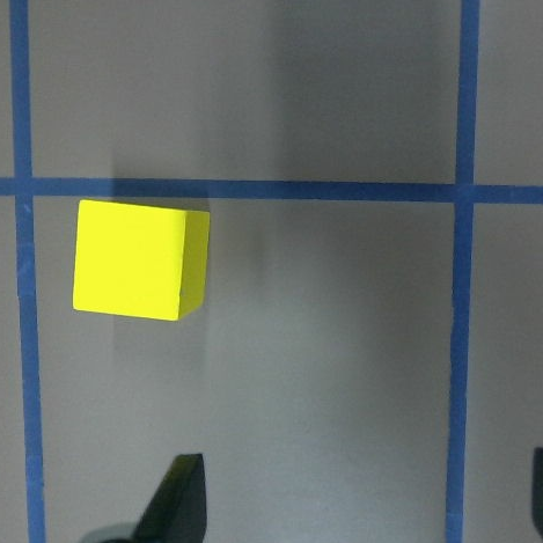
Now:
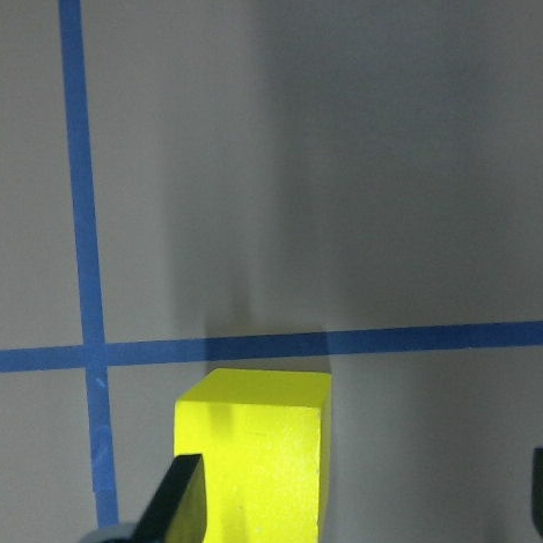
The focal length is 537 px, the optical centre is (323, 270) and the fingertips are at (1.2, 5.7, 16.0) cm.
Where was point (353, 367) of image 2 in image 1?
[227, 208]
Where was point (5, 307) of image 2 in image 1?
out of view
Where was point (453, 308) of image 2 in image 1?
[305, 169]
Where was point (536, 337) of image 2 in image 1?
[366, 194]
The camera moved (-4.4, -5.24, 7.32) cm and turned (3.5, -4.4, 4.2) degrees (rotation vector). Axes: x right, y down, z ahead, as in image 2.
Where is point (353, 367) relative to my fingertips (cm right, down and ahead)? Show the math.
Same point in image 1: (227, 208)
Lens distortion: small
With the camera's turn undone = (227, 208) rotated by (-3.5, 4.4, -4.2) degrees = (266, 247)
Parallax in y = 247 - 367 = -120 px
Pixels from centre = 247 - 270 = -23 px
Depth = (focal length * move down - pixels from centre * move ahead) / parallax = (537 * (-5.24) - (-23) * 7.32) / (-120) = (-2813.88 - (-168.36)) / (-120) = -2645.52 / (-120) = 22.0 cm
Right of the camera = (x - centre x) * depth / focal length = (353 - 323) * 22.0 / 537 = 1.2 cm
Down from the camera = (y - centre y) * depth / focal length = (367 - 270) * 22.0 / 537 = 4.0 cm
Offset = (right, down, depth) - fingertips = (1.2, 4.0, 22.0) - (1.2, 5.7, 16.0) = (0.0, -1.7, 6.0) cm
Between the fingers? no
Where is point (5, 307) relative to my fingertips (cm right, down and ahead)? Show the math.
Same point in image 1: out of view, so can't triangulate
Estimated depth: about 23.3 cm
Right of the camera = (x - centre x) * depth / focal length = (5 - 323) * 23.3 / 537 = -13.8 cm
Down from the camera = (y - centre y) * depth / focal length = (307 - 270) * 23.3 / 537 = 1.6 cm
Offset = (right, down, depth) - fingertips = (-13.8, 1.6, 23.3) - (1.2, 5.7, 16.0) = (-15.0, -4.1, 7.3) cm
Between the fingers? no
